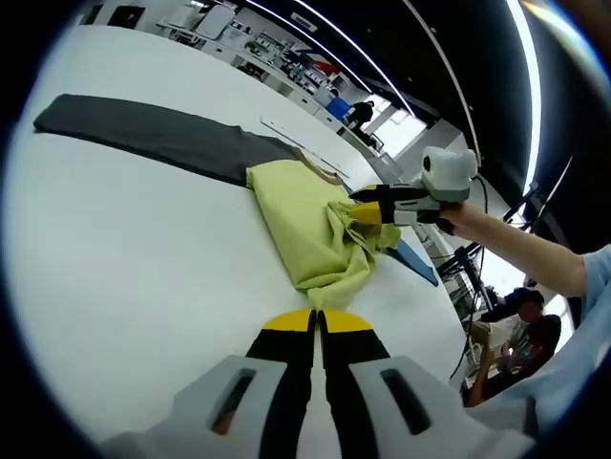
The depth of the long dark grey strip at pixel 153,139 is 14.5 centimetres.
Depth-wise, pixel 449,129 exceeds pixel 449,207 by 319.7 centimetres.
Along the camera's viewing axis, pixel 182,268 is 11.0 centimetres out.
From the camera's viewpoint, the closer of pixel 299,182 and pixel 201,70 is pixel 299,182.
The distance from the camera to pixel 431,229 is 205.3 centimetres.
The depth of pixel 403,256 is 43.8 centimetres.
Going straight from pixel 403,256 to the long dark grey strip at pixel 153,139 covers 50.6 centimetres.
